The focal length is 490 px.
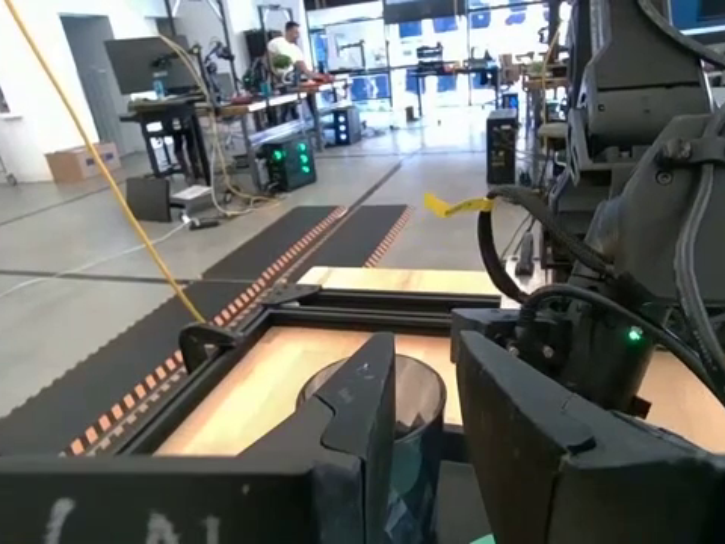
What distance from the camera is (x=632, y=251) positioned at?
0.664 feet

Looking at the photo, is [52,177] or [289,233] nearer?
[289,233]

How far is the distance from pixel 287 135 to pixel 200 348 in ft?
14.299

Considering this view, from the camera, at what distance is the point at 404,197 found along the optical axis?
3975 millimetres

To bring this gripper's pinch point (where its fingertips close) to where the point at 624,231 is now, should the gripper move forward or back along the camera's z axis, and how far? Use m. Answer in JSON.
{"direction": "forward", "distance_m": 0.097}

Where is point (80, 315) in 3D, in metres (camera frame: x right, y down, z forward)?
(-1.524, 0.234, 2.685)

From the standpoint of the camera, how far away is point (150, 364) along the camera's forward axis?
6.992 feet

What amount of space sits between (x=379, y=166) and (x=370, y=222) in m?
1.710

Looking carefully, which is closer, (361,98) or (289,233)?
(289,233)

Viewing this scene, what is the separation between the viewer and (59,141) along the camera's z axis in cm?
590.1

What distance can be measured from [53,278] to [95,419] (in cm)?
177.3

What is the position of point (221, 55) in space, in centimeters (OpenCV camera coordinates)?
(-128.1, -197.0, 449.2)

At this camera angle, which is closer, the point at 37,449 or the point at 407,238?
the point at 37,449

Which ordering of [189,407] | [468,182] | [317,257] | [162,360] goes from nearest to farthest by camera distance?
1. [189,407]
2. [162,360]
3. [317,257]
4. [468,182]

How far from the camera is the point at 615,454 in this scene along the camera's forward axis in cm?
5.6

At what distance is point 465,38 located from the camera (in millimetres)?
4812

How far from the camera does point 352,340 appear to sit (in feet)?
1.847

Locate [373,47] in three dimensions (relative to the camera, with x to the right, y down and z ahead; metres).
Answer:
(0.122, -2.350, 5.131)

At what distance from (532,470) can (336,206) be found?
12.992 ft

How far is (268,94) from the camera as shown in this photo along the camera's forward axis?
4705mm

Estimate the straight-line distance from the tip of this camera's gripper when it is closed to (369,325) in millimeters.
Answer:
470

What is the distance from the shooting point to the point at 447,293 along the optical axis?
606mm

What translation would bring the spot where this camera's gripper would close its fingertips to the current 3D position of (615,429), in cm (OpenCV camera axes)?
(1.9, 0.0, -4.7)

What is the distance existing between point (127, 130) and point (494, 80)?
4050 mm

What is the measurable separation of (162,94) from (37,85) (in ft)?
9.078

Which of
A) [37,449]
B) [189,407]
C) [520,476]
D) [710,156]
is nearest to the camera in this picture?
[520,476]

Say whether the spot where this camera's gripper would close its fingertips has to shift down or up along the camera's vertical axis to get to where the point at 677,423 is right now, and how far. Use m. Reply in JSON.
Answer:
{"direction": "down", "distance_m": 0.104}
